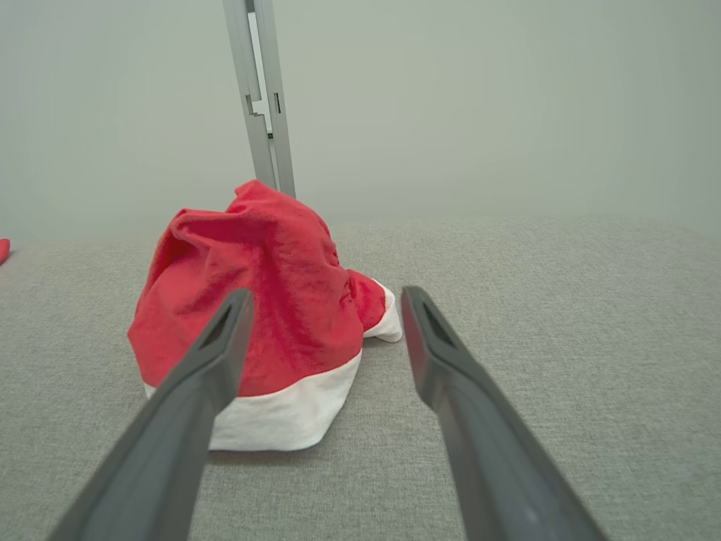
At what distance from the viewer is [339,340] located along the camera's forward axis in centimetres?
21.3

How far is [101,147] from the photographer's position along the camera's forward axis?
70.0 cm

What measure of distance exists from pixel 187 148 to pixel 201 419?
0.763 m

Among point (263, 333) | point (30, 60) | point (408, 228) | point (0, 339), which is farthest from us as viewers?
point (30, 60)

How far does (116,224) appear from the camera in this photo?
0.783 meters

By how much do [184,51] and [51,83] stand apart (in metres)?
0.285

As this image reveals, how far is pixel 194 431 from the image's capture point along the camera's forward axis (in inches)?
2.57

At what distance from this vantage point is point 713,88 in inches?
26.37

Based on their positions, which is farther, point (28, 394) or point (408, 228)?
point (408, 228)

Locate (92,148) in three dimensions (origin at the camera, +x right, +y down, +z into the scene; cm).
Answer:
(-55.4, -25.4, 69.9)

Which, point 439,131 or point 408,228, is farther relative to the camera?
point 439,131

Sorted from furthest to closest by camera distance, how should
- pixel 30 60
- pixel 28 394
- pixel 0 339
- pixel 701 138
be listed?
pixel 701 138, pixel 30 60, pixel 0 339, pixel 28 394

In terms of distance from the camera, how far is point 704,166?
0.736 meters

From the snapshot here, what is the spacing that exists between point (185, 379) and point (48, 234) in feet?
3.333

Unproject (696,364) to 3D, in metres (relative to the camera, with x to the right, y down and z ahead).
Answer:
(0.216, 0.061, 0.258)

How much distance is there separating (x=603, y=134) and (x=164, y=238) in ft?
2.561

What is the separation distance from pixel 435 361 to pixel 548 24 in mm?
735

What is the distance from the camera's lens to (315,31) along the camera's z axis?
2.024ft

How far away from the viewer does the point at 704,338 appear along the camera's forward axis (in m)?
0.280

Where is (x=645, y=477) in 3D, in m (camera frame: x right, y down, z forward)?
(0.141, 0.103, 0.197)

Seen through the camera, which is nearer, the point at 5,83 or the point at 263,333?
the point at 263,333

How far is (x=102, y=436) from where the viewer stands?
8.21 inches

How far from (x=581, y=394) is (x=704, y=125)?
738 mm
